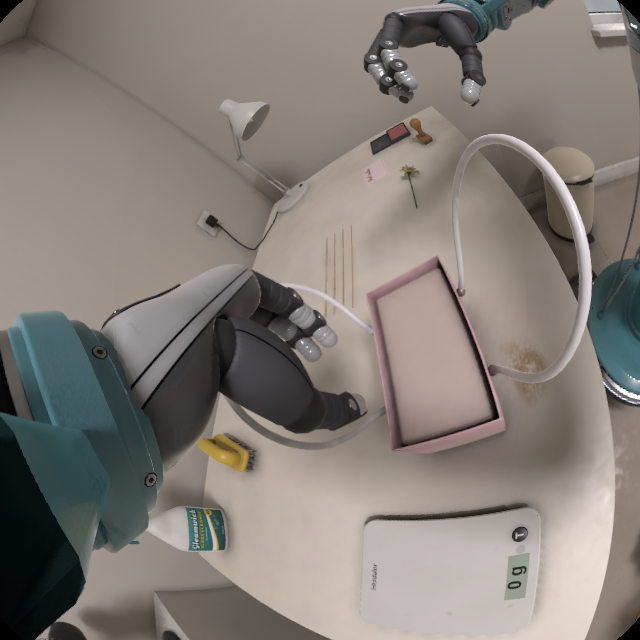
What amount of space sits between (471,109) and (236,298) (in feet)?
3.848

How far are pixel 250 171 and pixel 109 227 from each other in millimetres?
701

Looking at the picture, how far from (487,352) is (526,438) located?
12.2cm

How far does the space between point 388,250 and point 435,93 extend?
0.786 meters

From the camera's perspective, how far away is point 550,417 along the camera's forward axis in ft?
0.652

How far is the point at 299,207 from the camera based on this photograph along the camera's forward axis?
2.937ft

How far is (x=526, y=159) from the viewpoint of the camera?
0.773 meters

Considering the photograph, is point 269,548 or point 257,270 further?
point 257,270

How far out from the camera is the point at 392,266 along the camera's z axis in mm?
468

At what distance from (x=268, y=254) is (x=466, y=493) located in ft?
2.791

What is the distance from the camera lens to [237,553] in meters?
0.379

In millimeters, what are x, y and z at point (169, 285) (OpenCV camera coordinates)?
(-452, -104, 698)

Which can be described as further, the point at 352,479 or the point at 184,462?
the point at 184,462

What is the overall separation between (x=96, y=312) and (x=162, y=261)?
0.868 ft

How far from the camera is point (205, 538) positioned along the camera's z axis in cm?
37.2

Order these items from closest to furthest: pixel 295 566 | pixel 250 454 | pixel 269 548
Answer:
pixel 295 566
pixel 269 548
pixel 250 454

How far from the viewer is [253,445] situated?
1.639 ft

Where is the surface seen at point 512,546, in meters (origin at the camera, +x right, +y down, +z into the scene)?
(0.198, 0.233, 0.145)

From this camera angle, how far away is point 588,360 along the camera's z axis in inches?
7.37

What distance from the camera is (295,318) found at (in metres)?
0.174

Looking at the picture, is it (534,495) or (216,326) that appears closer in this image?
(216,326)

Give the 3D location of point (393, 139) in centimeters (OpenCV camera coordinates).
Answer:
(22.9, -56.2, 66.4)

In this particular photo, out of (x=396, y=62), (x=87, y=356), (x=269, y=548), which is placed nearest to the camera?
(x=87, y=356)
